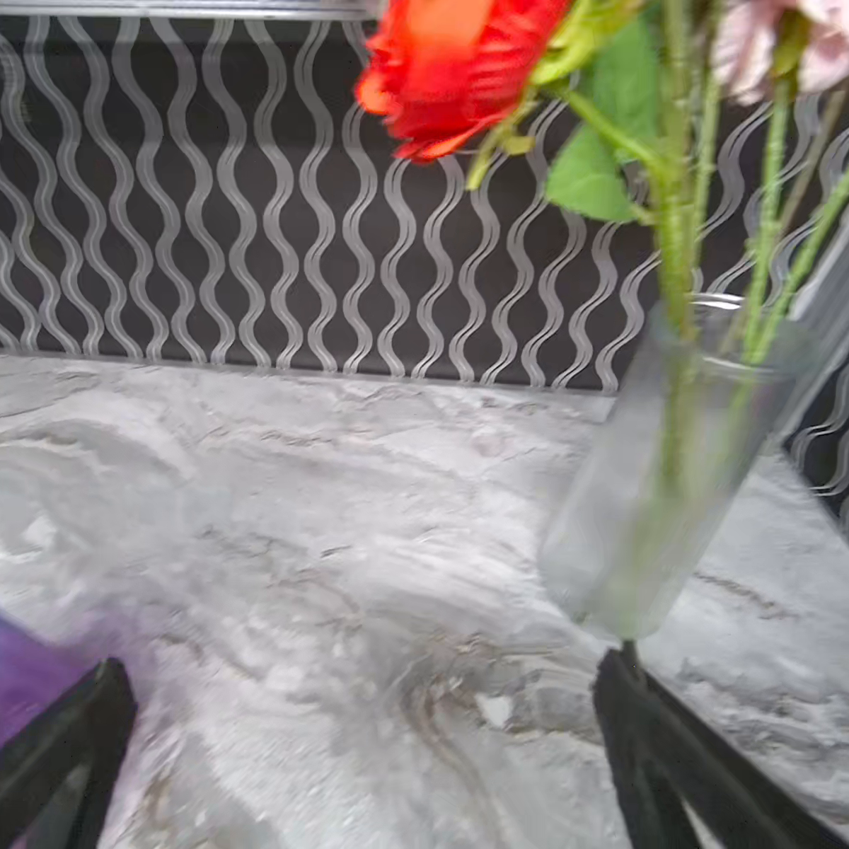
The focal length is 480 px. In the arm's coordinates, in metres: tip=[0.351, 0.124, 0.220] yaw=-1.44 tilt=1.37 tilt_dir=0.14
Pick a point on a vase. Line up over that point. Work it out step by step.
Vase: at (697, 408)
Spot straight below the gripper: below the picture
Gap right in the picture ≈ 0.162 m
Gap up in the picture ≈ 0.136 m
Picture right, in the arm's axes = (cos(yaw), sin(yaw)) = (cos(-1.44), sin(-1.44)) = (0.130, -0.991)
Picture up, in the arm's axes = (-sin(yaw), cos(yaw)) = (0.991, 0.130)
Move = gap right · picture right + gap up · picture up = 0.162 · (0.130, -0.991) + 0.136 · (0.991, 0.130) = (0.156, -0.143) m
Target = tip + move = (0.351, 0.124) + (0.156, -0.143) = (0.507, -0.019) m
Length of the move = √(0.156² + (-0.143)²) = 0.212 m
Already lined up (within 0.02 m)? 0.212 ≥ 0.02, so no
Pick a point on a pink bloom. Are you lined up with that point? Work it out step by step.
Pink bloom: at (749, 60)
Spot straight below the gripper: below the picture
Gap right in the picture ≈ 0.164 m
Gap up in the picture ≈ 0.197 m
Picture right, in the arm's axes = (cos(yaw), sin(yaw)) = (cos(-1.44), sin(-1.44)) = (0.130, -0.991)
Picture up, in the arm's axes = (-sin(yaw), cos(yaw)) = (0.991, 0.130)
Move = gap right · picture right + gap up · picture up = 0.164 · (0.130, -0.991) + 0.197 · (0.991, 0.130) = (0.217, -0.137) m
Target = tip + move = (0.351, 0.124) + (0.217, -0.137) = (0.568, -0.013) m
Length of the move = √(0.217² + (-0.137)²) = 0.257 m
Lined up (within 0.02 m)? 0.257 ≥ 0.02, so no
